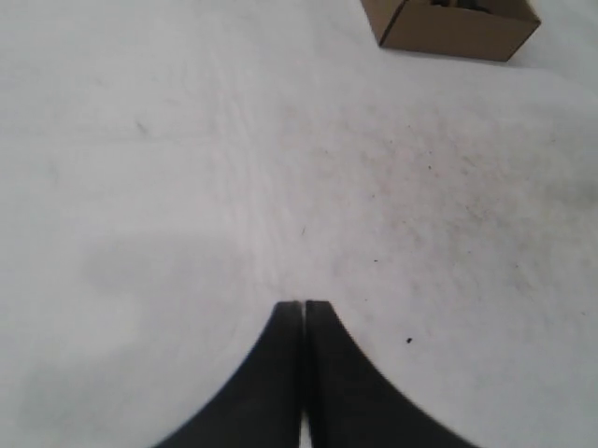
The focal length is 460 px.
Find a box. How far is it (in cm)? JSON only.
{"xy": [453, 28], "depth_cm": 42.1}
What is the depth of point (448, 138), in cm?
39.2
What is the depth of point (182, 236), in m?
0.269
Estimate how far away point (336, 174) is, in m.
0.331
